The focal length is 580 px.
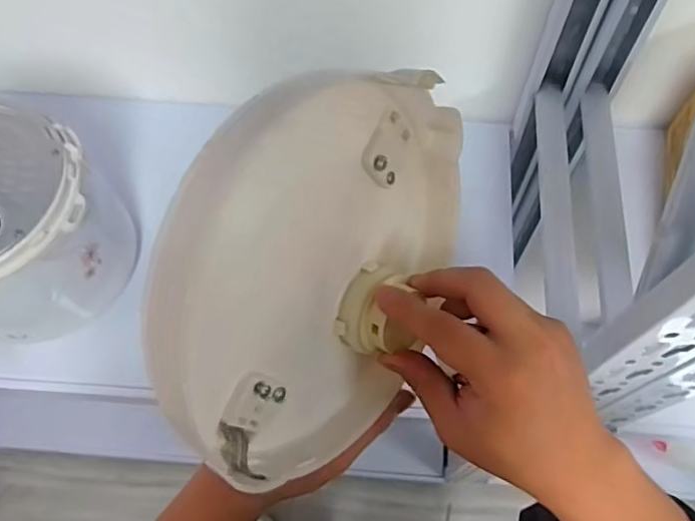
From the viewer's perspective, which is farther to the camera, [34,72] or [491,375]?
[34,72]

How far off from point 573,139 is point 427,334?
0.487m

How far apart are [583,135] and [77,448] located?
157.9 cm

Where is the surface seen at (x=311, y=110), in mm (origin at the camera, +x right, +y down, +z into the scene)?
(-15, -64, 249)

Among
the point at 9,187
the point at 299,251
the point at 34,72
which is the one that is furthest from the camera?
the point at 34,72

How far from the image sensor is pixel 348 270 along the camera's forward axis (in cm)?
32.8

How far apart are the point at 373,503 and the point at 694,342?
1.324 meters

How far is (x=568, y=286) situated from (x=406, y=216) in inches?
11.89

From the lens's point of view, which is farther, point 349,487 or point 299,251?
point 349,487

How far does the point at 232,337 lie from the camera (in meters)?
0.267

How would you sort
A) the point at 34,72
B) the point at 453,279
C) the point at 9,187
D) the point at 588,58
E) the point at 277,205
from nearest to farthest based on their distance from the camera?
1. the point at 277,205
2. the point at 453,279
3. the point at 9,187
4. the point at 588,58
5. the point at 34,72

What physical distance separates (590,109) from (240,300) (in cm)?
57.5

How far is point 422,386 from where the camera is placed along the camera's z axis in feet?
1.083

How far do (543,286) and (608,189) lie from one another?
142 mm

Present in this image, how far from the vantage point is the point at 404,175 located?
33.7 centimetres

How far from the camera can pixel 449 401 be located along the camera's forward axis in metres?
0.320

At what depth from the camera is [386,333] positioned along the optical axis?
325mm

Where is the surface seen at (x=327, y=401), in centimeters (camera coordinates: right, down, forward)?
(-1.2, 8.5, 35.0)

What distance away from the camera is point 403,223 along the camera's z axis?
357 millimetres

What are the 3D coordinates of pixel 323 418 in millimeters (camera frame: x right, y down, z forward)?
(-14, 95, 349)

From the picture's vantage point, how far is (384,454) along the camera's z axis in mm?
1526

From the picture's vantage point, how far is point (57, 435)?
1.641m
